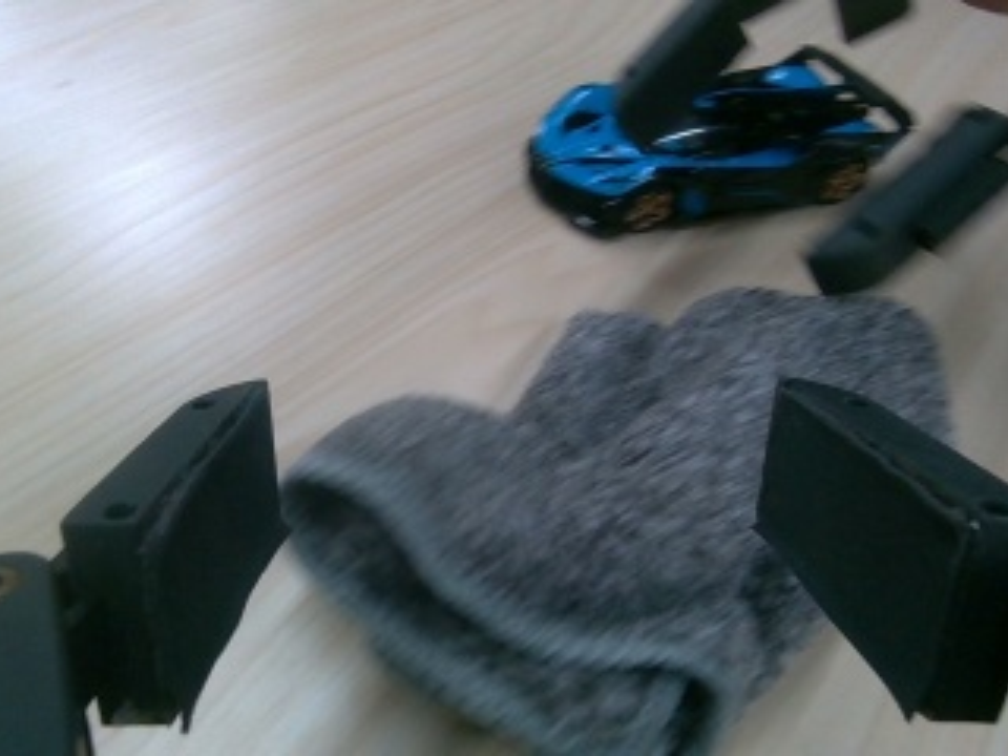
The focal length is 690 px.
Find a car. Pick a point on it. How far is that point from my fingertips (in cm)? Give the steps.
Where the fingertips would meet: at (511, 423), depth: about 11.4 cm
Car: at (776, 143), depth: about 26.1 cm
Forward = object depth - fingertip depth = 26.1 - 11.4 = 14.7 cm
Right of the fingertips: about 11.4 cm
Down from the fingertips: about -9.8 cm
Total distance = sqrt(forward^2 + right^2 + down^2) = sqrt(14.7^2 + 11.4^2 + (-9.8)^2) = 21.0 cm
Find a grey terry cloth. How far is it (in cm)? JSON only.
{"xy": [530, 543], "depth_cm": 14.0}
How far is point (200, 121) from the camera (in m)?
0.279
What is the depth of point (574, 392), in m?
0.194
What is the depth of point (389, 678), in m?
0.154
